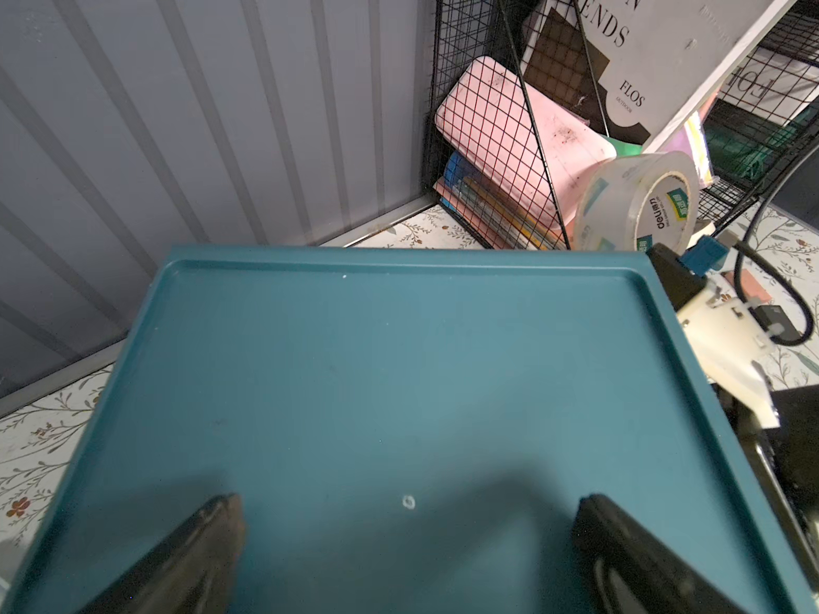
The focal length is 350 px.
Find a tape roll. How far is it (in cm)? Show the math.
Location: (637, 210)
Edge pixels: (581, 199), (696, 203)
Size in pixels = sqrt((696 - 581)^2 + (203 - 199)^2) = 115 px
Actual size ≈ 10.4 cm
Distance = focal length * actual size / size in pixels = 350 * 10.4 / 115 = 31.7 cm
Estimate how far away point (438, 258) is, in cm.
14.6
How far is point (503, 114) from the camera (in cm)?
37.0
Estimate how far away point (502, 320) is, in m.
0.135
